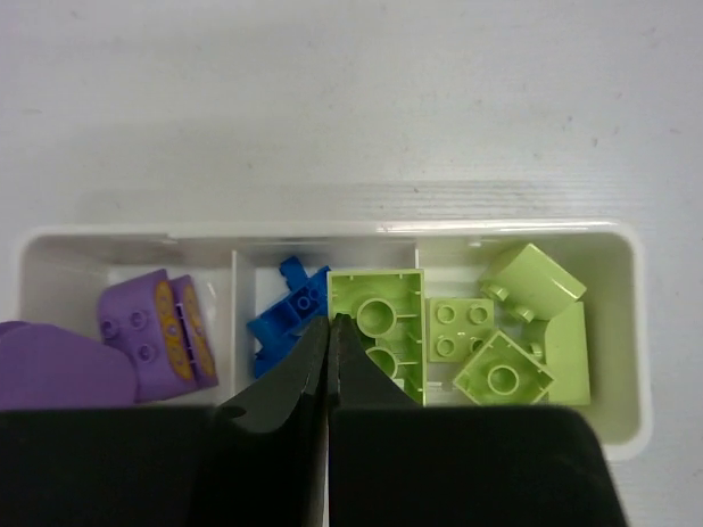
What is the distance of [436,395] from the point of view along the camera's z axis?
0.748ft

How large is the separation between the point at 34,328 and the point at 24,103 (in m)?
0.178

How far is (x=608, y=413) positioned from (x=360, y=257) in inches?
5.21

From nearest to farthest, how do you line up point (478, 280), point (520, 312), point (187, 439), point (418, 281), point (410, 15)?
point (187, 439)
point (418, 281)
point (520, 312)
point (478, 280)
point (410, 15)

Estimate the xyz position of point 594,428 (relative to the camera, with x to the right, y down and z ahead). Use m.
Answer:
(0.105, 0.071, 0.192)

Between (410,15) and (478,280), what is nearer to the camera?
(478,280)

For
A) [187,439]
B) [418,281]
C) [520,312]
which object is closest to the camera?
[187,439]

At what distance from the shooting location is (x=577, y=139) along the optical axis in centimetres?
25.3

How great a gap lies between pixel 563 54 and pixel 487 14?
0.050 metres

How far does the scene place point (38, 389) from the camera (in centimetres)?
18.0

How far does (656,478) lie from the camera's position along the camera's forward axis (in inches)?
9.26

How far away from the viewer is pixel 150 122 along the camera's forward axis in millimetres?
272

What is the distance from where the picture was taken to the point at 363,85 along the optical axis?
0.265 meters

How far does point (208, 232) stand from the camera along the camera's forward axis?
0.659 feet

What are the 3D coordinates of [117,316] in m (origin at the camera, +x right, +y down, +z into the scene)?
(-0.114, 0.026, 0.216)

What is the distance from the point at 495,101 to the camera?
0.848 feet

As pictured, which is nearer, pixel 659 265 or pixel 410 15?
pixel 659 265

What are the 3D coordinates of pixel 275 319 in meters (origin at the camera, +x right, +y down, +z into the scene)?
(-0.038, 0.028, 0.226)

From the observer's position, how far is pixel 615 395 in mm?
191

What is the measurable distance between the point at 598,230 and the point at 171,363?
202mm

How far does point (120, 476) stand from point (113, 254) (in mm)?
243

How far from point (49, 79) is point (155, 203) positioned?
10.8cm

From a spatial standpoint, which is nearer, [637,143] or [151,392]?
[151,392]
